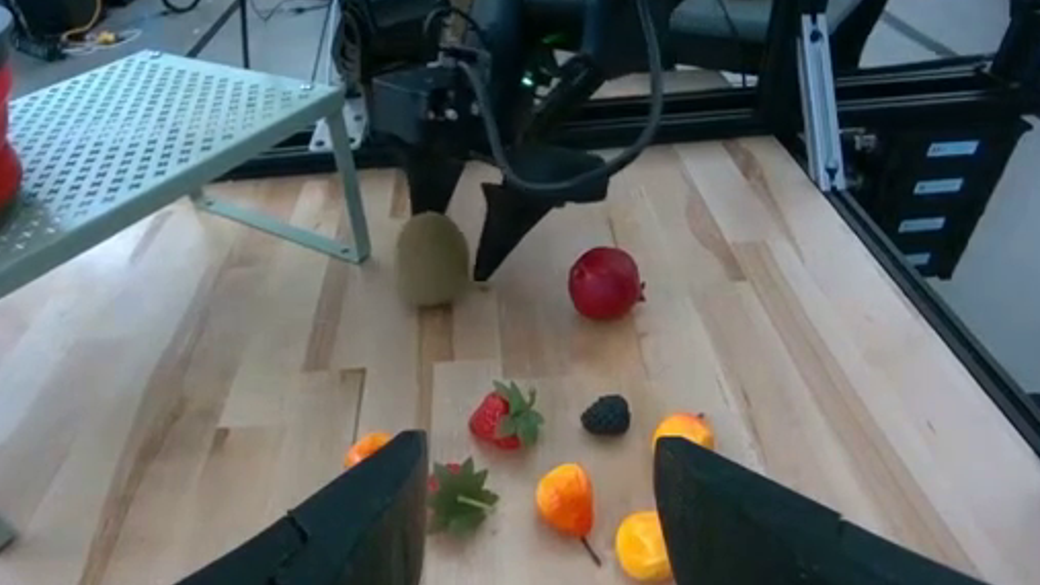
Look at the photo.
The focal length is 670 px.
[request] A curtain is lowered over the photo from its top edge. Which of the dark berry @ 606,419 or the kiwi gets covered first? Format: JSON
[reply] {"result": "the kiwi"}
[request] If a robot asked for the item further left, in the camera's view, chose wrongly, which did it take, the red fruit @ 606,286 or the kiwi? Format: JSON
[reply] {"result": "the red fruit"}
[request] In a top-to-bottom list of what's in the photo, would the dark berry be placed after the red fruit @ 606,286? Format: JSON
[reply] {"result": "yes"}
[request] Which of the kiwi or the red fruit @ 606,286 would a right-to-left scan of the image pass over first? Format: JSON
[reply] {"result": "the red fruit"}
